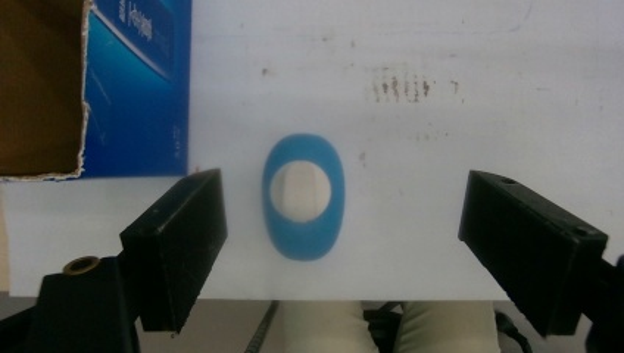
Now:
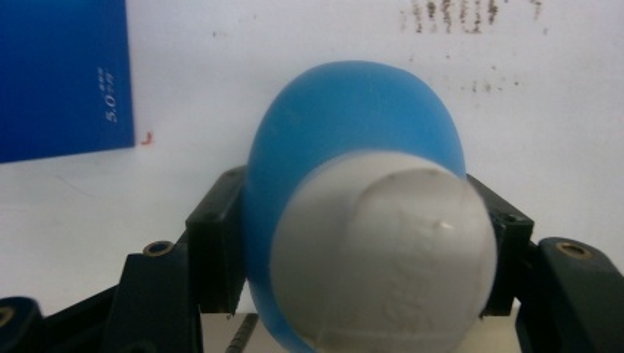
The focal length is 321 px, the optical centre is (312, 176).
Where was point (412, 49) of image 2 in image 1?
[373, 112]
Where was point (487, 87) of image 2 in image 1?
[426, 137]
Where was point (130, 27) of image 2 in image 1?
[190, 99]
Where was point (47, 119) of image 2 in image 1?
[150, 154]
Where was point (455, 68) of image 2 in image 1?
[403, 124]
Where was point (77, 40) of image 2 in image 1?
[165, 109]
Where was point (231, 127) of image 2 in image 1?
[252, 163]
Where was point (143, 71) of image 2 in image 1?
[196, 126]
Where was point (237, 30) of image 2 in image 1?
[258, 101]
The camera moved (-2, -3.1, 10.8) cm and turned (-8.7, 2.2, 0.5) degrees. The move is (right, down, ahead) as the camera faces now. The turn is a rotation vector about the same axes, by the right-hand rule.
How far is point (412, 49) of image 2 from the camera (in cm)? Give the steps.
In image 1: (373, 112)
Lens distortion: small
Without the rotation = (373, 112) rotated by (8.7, -2.2, -0.5) degrees = (362, 59)
Shift in x = 362 − 412 = -50 px
Pixels from centre = 362 − 312 = 50 px
Depth = (focal length × move right − pixels from centre × move ahead) ÷ shift = (321 × (-2) − 50 × 10.8) ÷ (-50) = (-642 − 540) ÷ (-50) = -1182 ÷ (-50) = 23.6 cm
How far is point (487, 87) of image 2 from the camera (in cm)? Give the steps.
In image 1: (426, 137)
Lens distortion: small
Without the rotation = (426, 137) rotated by (8.7, -2.2, -0.5) degrees = (415, 86)
Shift in x = 415 − 487 = -72 px
Pixels from centre = 415 − 312 = 103 px
Depth = (focal length × move right − pixels from centre × move ahead) ÷ shift = (321 × (-2) − 103 × 10.8) ÷ (-72) = (-642 − 1112.4) ÷ (-72) = -1754.4 ÷ (-72) = 24.4 cm
